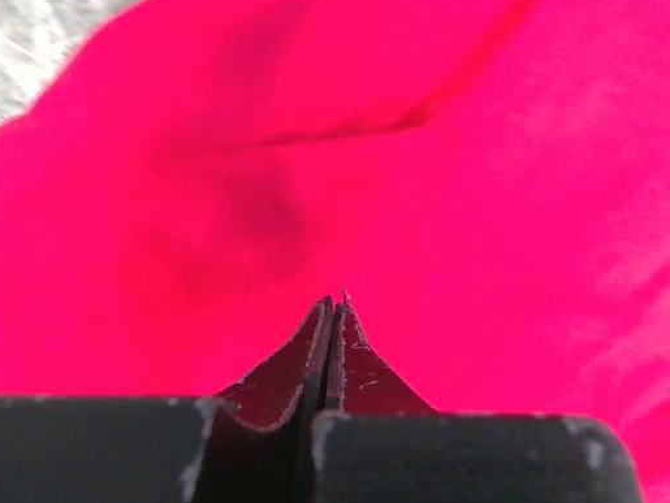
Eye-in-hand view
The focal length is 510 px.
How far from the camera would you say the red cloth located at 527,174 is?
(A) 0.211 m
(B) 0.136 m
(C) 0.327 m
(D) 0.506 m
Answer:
(A) 0.211 m
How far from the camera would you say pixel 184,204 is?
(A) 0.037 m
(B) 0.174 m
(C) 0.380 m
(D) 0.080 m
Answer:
(B) 0.174 m
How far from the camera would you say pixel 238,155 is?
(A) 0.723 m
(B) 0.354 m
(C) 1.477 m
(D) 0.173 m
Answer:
(D) 0.173 m
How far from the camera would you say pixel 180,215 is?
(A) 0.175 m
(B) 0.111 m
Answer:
(A) 0.175 m
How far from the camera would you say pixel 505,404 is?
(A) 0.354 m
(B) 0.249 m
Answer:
(B) 0.249 m
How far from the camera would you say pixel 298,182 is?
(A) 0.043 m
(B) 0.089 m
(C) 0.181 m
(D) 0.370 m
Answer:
(C) 0.181 m
